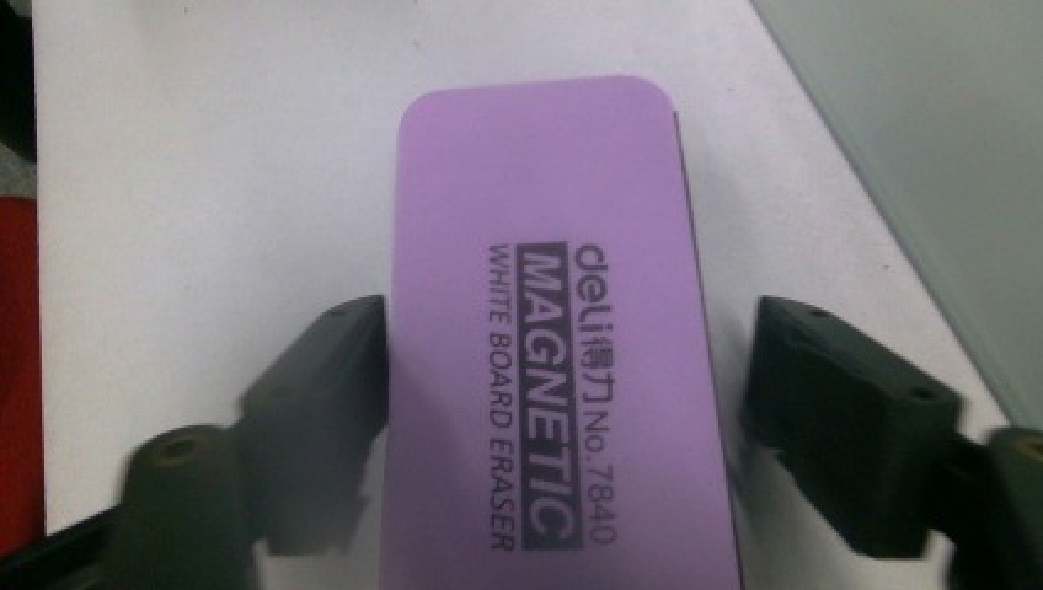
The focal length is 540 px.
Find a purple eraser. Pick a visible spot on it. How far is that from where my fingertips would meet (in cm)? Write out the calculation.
Where the fingertips would meet: at (562, 325), depth ≈ 11.2 cm
Purple eraser: at (554, 487), depth ≈ 6.8 cm
Forward = object depth - fingertip depth = 6.8 - 11.2 = -4.4 cm
Right of the fingertips ≈ -0.5 cm
Down from the fingertips ≈ 1.8 cm
Total distance = √(forward² + right² + down²) = √((-4.4)² + (-0.5)² + 1.8²) = 4.8 cm
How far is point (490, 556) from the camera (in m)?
0.066
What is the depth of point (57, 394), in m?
0.118
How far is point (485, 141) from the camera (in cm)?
8.3
